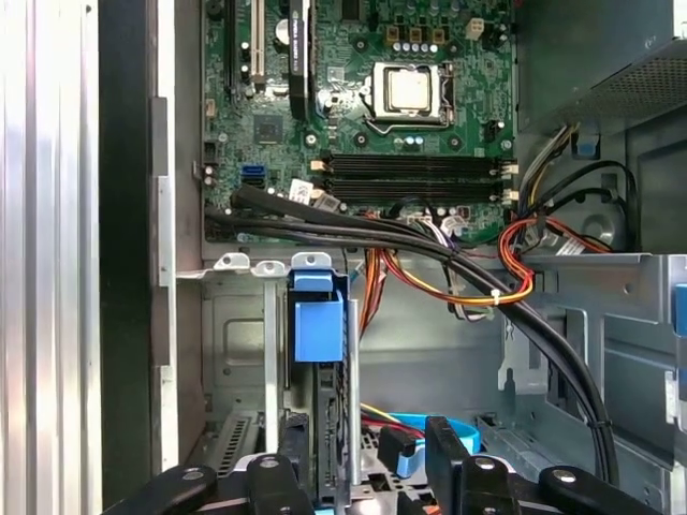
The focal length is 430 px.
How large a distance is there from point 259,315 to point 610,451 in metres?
0.242

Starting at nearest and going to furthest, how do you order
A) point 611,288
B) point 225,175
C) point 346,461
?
point 346,461
point 611,288
point 225,175

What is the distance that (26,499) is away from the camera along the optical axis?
32.3cm

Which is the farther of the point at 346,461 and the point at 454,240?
the point at 454,240

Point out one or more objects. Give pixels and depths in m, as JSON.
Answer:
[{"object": "disk", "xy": [320, 323], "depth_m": 0.186}]

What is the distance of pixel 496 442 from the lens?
0.311m

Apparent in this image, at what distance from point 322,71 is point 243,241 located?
0.146 m

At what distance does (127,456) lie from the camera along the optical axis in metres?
0.162

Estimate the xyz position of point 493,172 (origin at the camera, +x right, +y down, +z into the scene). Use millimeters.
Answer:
(117, -71, 333)

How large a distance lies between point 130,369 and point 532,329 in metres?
0.216

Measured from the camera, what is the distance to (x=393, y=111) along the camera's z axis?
32.8 centimetres

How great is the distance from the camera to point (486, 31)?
339 mm

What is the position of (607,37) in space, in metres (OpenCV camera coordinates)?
(0.155, -0.133, 0.247)

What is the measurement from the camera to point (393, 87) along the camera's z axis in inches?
12.87

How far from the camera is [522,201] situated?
0.334m

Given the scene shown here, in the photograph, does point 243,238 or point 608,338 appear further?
point 243,238

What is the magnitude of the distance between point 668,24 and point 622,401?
195 mm

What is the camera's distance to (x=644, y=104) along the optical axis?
0.290 metres
